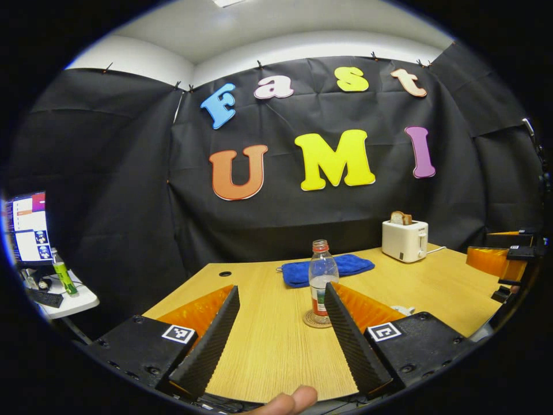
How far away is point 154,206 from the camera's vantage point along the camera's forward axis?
69.6 cm

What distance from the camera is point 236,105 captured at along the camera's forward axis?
0.84m

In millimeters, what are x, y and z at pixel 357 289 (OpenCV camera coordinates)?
(234, 273, 445)

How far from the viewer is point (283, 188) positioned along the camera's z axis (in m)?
0.79

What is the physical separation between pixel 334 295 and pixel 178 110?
1226 mm

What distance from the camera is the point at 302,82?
0.80 meters

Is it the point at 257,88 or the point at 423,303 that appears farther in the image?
the point at 257,88

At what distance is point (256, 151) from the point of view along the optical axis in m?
0.82

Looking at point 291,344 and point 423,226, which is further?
point 423,226

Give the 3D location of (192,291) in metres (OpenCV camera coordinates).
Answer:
(-0.281, 0.310, 0.495)

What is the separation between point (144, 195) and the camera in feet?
2.14

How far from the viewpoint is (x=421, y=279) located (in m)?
0.39

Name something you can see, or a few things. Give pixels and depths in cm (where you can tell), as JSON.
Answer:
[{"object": "wooden table", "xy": [274, 346], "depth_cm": 25.9}, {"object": "white toaster", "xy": [404, 240], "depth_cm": 54.3}, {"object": "monitor", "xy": [26, 228]}, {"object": "teapot", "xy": [404, 310]}, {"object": "round coaster", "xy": [315, 320], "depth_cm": 32.4}, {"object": "clear water bottle", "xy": [321, 270]}]

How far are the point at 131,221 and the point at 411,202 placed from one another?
1256 mm

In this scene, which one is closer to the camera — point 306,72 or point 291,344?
point 291,344

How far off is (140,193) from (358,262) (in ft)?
3.10

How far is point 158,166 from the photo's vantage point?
72.9cm

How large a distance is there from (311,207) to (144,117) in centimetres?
98.4
